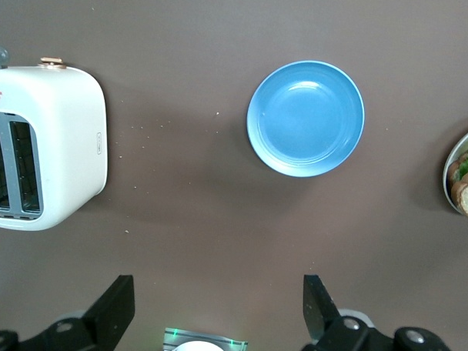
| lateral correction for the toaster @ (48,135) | left |
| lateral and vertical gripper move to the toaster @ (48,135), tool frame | 23.4 centimeters left; 8.6 centimeters up |
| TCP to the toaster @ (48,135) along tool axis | 22.4 centimeters |
